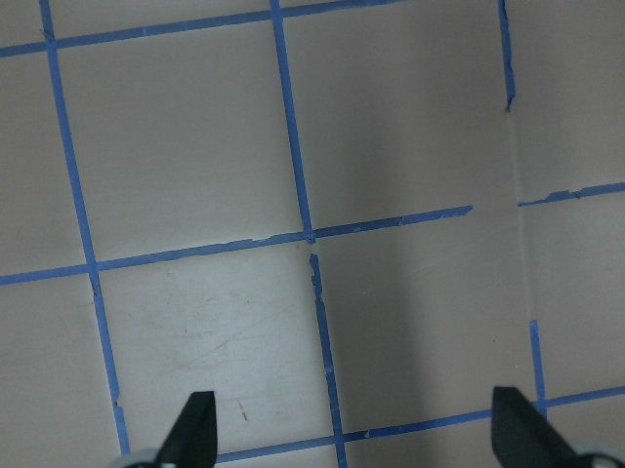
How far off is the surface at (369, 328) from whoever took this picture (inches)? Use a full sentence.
The distance between the lens and the surface at (369, 328) is 20.5in.
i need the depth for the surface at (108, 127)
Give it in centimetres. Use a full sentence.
Relative to the camera, the surface at (108, 127) sits at a depth of 48.2cm.
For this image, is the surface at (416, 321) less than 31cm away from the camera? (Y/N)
N
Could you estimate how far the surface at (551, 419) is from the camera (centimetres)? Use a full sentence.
The z-distance from the camera to the surface at (551, 419) is 54.4cm.
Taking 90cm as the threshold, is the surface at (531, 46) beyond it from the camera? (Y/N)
N
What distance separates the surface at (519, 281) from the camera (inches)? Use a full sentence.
The distance from the camera to the surface at (519, 281) is 20.6in.
